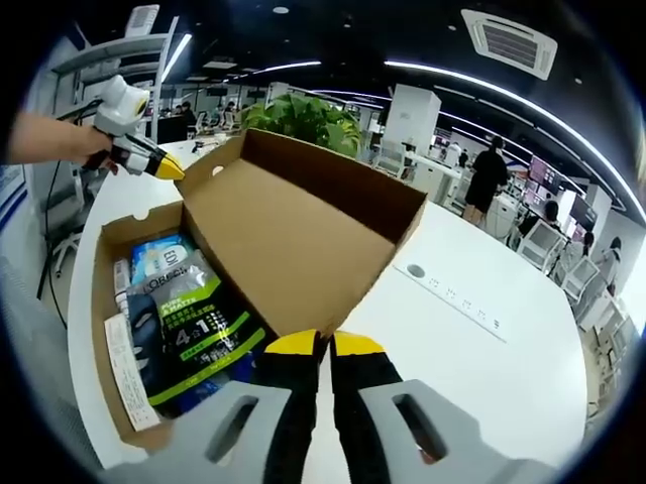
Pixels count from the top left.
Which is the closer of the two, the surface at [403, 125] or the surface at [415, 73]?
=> the surface at [415, 73]
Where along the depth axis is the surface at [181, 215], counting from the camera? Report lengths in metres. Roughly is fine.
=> 0.29 m
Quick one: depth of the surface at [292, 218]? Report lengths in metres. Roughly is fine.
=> 0.22 m
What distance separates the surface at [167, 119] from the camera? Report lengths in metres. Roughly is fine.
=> 1.77 m
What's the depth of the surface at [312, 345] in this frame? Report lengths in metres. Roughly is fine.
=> 0.09 m
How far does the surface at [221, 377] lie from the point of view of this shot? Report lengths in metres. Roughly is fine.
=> 0.12 m
